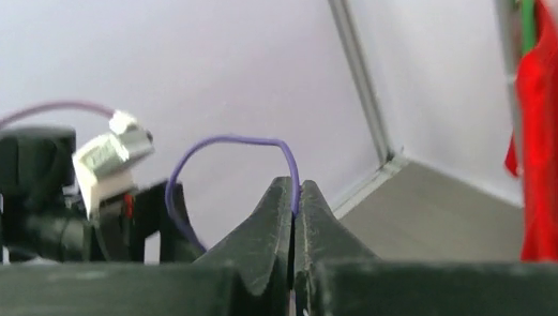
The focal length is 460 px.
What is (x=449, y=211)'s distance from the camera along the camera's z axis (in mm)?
830

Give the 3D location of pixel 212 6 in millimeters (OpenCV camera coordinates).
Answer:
(-111, -255, 772)

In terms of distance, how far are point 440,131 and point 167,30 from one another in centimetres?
52.8

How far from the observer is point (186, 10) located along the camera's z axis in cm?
75.2

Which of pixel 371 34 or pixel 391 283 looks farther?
pixel 371 34

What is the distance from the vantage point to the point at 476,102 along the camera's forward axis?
74.7 centimetres

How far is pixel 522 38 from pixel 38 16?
0.620m

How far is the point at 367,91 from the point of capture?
3.206 ft

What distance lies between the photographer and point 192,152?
2.543 ft

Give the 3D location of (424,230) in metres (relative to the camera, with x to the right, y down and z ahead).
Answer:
(0.259, 0.129, 0.818)

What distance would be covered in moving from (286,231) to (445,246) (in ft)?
2.434

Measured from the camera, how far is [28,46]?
2.164 ft

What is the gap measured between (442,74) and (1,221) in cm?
66.7

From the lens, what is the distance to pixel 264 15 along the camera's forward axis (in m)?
0.823

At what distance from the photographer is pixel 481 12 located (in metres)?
0.643

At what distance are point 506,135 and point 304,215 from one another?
72.5 centimetres

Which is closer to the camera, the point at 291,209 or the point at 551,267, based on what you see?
the point at 551,267

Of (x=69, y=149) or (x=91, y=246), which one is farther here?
(x=69, y=149)

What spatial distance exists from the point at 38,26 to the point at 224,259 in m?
0.694

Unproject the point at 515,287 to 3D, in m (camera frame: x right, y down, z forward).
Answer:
(0.017, 0.009, 0.033)

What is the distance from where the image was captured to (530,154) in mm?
305

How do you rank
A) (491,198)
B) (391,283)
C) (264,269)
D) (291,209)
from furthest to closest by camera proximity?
(491,198) > (291,209) > (264,269) > (391,283)

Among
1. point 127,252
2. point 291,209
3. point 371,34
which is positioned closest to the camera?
point 291,209
